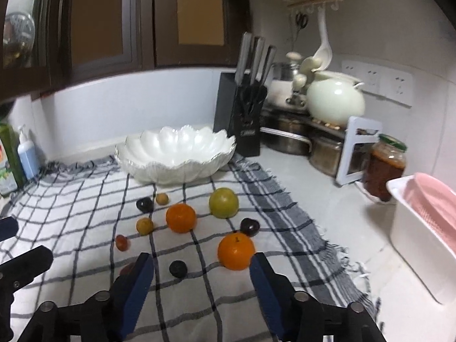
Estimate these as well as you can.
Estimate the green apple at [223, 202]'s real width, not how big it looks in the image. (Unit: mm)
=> About 47 mm
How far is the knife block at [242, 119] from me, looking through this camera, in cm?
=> About 49.0 cm
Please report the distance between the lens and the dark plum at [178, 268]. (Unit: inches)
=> About 9.1 in
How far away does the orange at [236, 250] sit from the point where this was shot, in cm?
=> About 22.7 cm
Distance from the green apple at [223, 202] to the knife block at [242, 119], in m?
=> About 0.289 m
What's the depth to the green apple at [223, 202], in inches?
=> About 12.2 in
